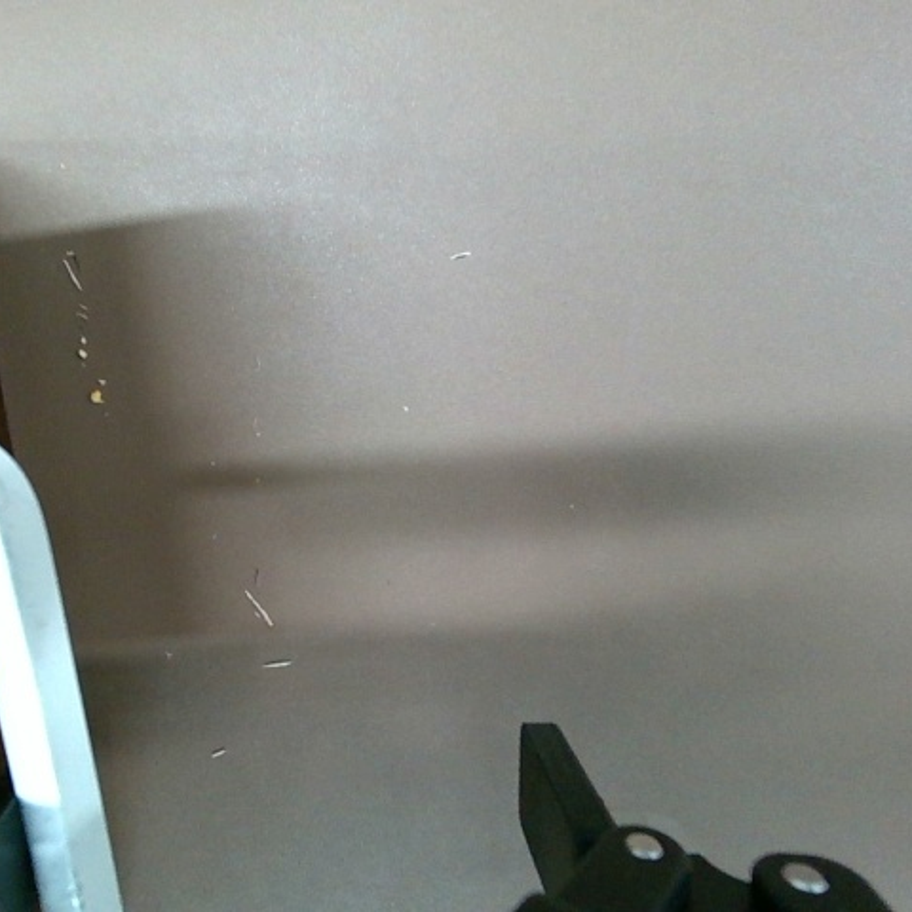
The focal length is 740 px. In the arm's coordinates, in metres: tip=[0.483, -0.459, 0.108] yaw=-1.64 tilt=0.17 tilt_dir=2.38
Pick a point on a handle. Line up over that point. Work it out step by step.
Handle: pixel (0, 627)
Spot straight below the gripper: (355, 562)
Gap right in the image ≈ -0.038 m
Gap up in the image ≈ 0.048 m, ignoring height (the point only appears below the landing spot because of the viewpoint)
Image right, in the arm's axes = (cos(yaw), sin(yaw)) = (cos(-1.64), sin(-1.64)) = (-0.069, -0.998)
Image up, in the arm's axes = (-sin(yaw), cos(yaw)) = (0.998, -0.069)
Move = gap right · image right + gap up · image up = -0.038 · (-0.069, -0.998) + 0.048 · (0.998, -0.069) = (0.051, 0.035) m
Target = tip + move = (0.483, -0.459) + (0.051, 0.035) = (0.534, -0.424) m
Length of the move = √(0.051² + 0.035²) = 0.062 m
Lined up to begin with (within 0.02 m)? 0.062 ≥ 0.02, so no
